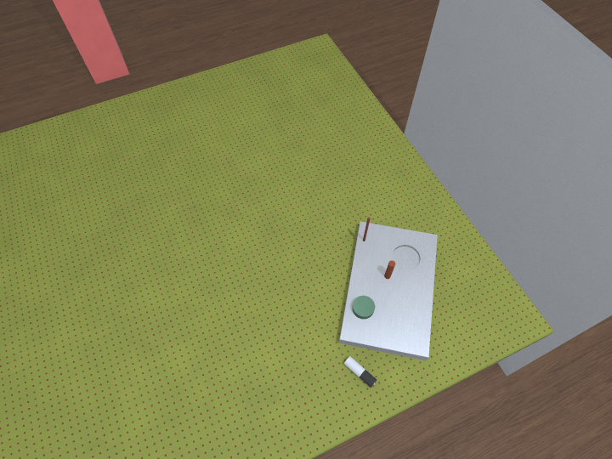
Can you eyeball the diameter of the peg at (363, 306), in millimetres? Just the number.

33

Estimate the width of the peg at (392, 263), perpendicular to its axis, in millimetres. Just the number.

10

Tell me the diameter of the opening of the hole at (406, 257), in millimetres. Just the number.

45

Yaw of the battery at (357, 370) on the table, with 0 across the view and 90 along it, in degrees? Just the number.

42

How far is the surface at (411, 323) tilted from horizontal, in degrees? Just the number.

0

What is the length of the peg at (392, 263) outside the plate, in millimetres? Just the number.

45

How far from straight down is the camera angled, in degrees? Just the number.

30

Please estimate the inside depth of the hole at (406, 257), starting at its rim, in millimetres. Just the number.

5

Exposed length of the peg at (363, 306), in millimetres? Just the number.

11

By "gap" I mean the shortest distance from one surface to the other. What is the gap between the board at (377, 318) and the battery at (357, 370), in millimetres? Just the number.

18

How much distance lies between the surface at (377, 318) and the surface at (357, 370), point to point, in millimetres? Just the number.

83

